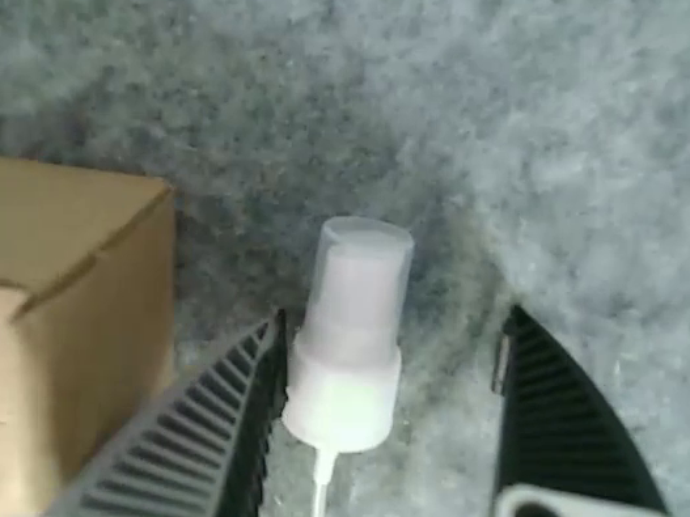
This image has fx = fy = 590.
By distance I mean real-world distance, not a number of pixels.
Straight-line distance, the spot at pixel (x=280, y=85) to the spot at pixel (x=418, y=186): 3 centimeters.
The spot at pixel (x=511, y=198) lies at roughly 11 centimeters from the camera.
Seen from the camera, the spot at pixel (x=335, y=139) lies at a depth of 11 centimeters.
